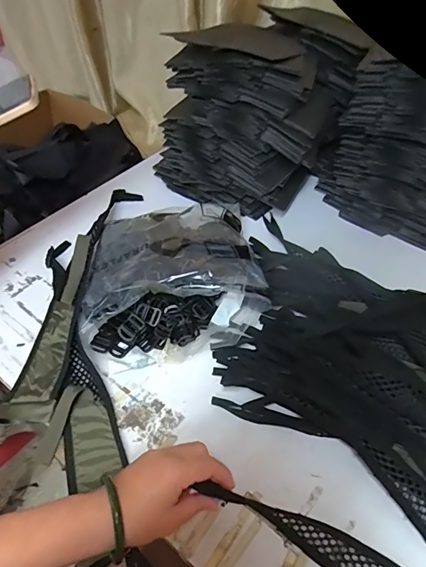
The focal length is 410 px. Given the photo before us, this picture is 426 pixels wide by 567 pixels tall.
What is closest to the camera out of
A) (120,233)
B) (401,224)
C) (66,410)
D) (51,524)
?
(51,524)

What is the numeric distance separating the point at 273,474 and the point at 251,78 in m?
0.55

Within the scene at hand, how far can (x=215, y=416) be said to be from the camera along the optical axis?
50.8 cm

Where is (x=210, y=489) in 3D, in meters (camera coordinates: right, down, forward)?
(-0.002, 0.205, 0.406)

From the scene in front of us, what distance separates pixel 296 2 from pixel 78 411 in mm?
891

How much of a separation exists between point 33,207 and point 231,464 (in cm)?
79.2

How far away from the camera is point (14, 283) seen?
0.65m

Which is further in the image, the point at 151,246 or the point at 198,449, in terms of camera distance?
the point at 151,246

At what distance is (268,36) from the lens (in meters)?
0.75

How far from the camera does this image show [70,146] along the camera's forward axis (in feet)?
3.11

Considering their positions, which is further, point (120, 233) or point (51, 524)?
point (120, 233)

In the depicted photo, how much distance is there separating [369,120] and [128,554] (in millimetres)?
672

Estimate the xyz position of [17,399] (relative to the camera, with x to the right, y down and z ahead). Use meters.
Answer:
(-0.247, 0.146, 0.515)

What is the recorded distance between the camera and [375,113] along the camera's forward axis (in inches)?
24.32

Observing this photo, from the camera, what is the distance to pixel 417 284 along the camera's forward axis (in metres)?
0.68

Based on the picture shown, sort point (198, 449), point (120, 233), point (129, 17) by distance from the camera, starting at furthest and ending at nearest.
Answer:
point (129, 17)
point (120, 233)
point (198, 449)

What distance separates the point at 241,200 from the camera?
74.2 cm

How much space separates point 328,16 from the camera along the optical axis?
835mm

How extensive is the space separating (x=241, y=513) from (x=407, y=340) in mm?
289

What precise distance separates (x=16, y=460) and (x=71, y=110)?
1081 millimetres

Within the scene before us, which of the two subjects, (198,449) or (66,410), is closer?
(198,449)

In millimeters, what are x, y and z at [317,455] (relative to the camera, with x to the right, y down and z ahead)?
(123, 203, 481)

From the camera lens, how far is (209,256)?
22.87 inches
